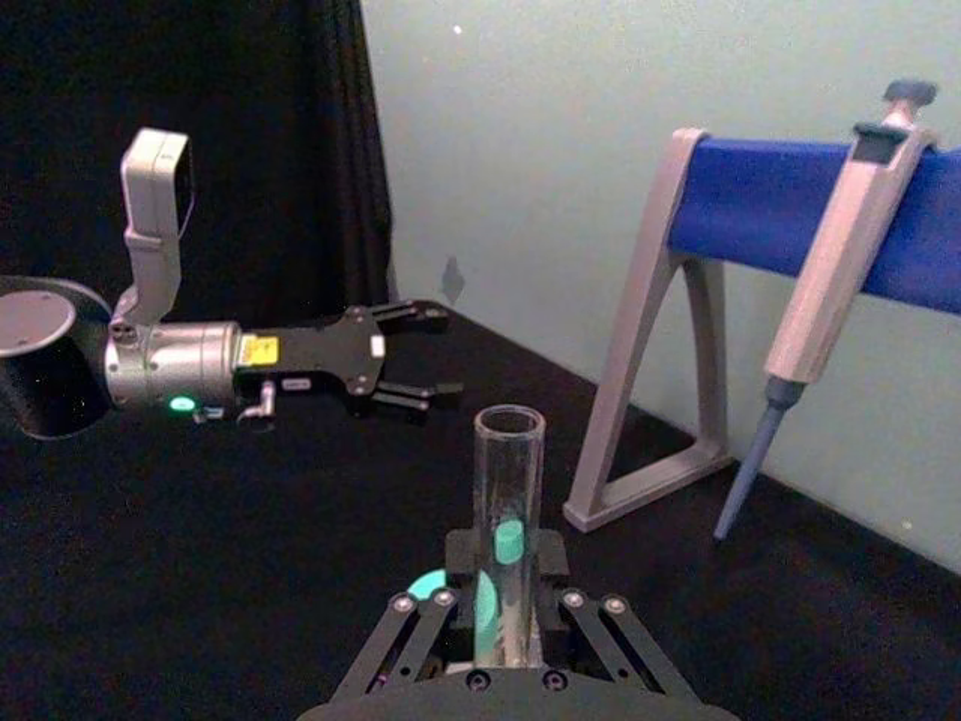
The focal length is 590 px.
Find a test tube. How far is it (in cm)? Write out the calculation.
Pixel: (505, 579)
Edges: (479, 535), (536, 536)
Size in pixels = sqrt((536 - 479)^2 + (536 - 535)^2) = 57 px
Real size: about 1.3 cm
Depth = focal length * real size / size in pixels = 590 * 1.3 / 57 = 13.5 cm
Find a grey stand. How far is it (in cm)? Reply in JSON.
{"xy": [598, 502], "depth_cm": 42.8}
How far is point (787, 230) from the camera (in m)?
0.306
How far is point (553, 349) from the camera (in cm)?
70.4
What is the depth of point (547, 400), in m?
0.612
